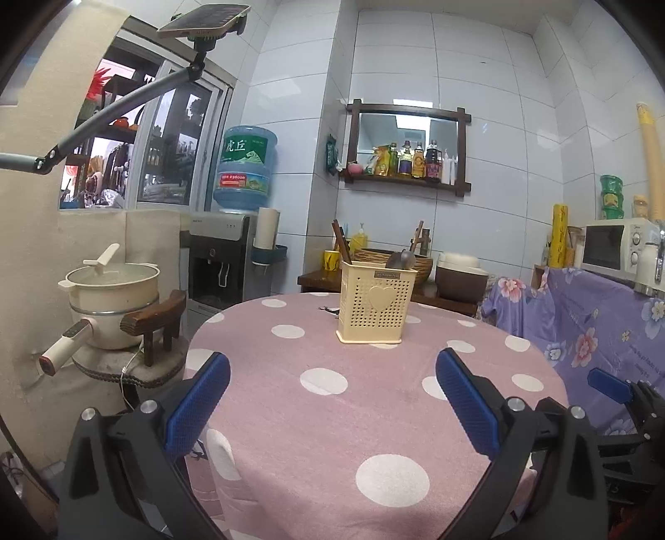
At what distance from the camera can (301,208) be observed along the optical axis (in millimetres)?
1153

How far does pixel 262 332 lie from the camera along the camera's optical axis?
1.601ft

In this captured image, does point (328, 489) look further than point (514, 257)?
No

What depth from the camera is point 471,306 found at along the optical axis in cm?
92.2

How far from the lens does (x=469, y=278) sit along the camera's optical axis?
88.9cm

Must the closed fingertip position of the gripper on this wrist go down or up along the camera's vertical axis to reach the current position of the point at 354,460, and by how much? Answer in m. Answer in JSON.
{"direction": "down", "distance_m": 0.143}

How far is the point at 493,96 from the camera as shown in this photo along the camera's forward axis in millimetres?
1078

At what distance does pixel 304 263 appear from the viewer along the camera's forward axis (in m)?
1.195

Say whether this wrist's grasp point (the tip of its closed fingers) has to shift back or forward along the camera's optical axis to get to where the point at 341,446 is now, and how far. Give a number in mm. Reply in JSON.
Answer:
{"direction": "forward", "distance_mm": 91}

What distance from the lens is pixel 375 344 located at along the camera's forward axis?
19.39 inches

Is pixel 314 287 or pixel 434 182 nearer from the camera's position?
pixel 314 287

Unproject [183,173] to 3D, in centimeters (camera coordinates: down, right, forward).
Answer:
(-52.0, -73.3, 101.7)

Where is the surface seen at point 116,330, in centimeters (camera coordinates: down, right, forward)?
(11.6, -48.7, 41.0)

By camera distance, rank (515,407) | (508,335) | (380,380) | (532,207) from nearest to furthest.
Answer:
(515,407) < (380,380) < (508,335) < (532,207)

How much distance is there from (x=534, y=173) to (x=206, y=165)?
1.881m

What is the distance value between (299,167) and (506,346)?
1.106m

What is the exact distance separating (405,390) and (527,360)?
337mm

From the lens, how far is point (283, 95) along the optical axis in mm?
1090

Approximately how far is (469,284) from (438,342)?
1.626ft

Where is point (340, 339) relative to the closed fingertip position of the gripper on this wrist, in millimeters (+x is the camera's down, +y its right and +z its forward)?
(84, 15, 364)

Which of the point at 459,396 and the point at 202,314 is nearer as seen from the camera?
the point at 459,396

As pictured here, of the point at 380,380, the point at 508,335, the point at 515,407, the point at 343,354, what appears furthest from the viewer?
the point at 508,335

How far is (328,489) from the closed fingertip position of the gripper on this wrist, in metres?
0.151

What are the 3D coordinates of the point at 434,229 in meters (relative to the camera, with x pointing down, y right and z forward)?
(-0.285, 0.580, 1.362)

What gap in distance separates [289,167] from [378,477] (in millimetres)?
1230

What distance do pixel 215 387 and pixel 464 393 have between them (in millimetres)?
98

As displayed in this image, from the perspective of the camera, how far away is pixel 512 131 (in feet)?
3.588
